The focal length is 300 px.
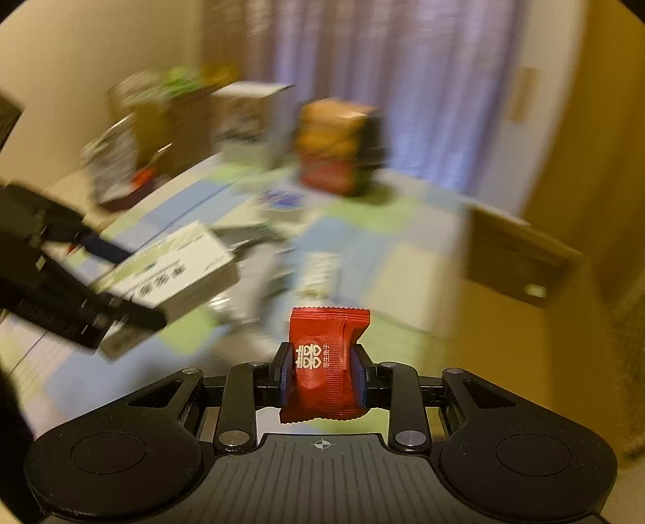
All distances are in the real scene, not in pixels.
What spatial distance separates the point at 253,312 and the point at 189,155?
1223 millimetres

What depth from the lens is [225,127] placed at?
0.585 m

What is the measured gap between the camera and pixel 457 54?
3.263 ft

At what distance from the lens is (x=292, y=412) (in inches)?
4.94

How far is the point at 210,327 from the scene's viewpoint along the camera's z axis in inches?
13.87

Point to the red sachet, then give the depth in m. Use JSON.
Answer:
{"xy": [326, 367], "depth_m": 0.130}

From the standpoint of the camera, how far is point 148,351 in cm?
31.4

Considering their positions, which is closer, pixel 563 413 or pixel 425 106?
pixel 563 413

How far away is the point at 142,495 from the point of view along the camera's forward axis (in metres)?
0.035

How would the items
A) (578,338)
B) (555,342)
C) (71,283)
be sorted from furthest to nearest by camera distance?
(555,342) → (578,338) → (71,283)

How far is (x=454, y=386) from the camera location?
3.08 inches

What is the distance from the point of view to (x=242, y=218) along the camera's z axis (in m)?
0.515

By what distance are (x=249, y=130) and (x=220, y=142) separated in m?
0.087

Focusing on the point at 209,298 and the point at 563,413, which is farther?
the point at 563,413

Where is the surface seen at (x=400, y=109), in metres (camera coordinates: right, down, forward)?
(0.393, -0.864, 1.322)

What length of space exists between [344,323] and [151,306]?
123 mm

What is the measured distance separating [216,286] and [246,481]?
0.573 feet

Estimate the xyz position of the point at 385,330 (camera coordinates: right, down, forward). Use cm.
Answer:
(8.0, 6.5, 37.8)
